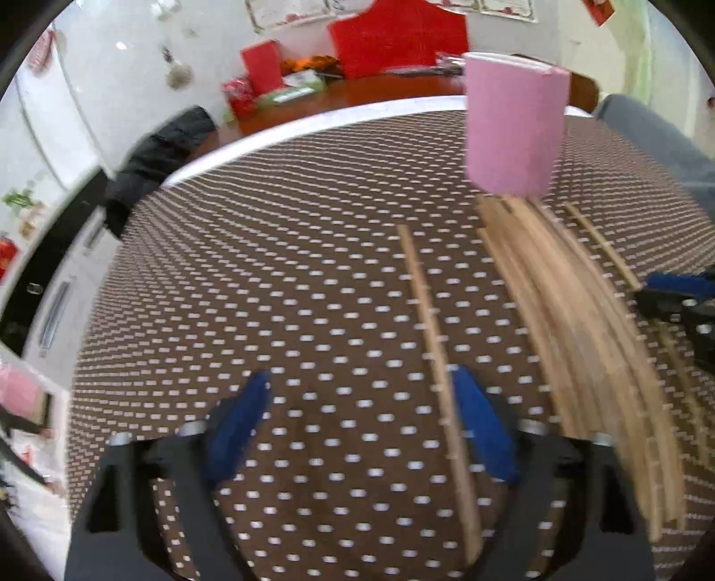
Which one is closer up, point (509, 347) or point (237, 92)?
point (509, 347)
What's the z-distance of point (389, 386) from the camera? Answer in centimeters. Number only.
13.4
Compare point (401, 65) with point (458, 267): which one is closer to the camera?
point (458, 267)
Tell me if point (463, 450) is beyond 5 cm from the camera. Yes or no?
yes
